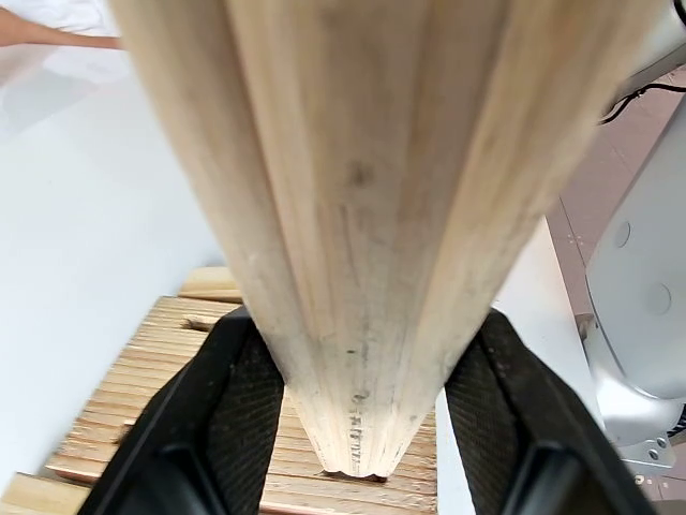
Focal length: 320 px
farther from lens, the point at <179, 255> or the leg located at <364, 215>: The point at <179, 255>
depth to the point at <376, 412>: 0.083 m
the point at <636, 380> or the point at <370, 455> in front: The point at <370, 455>
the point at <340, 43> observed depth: 0.030 m
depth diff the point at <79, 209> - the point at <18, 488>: 0.192 m
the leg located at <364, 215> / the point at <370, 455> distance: 0.095 m
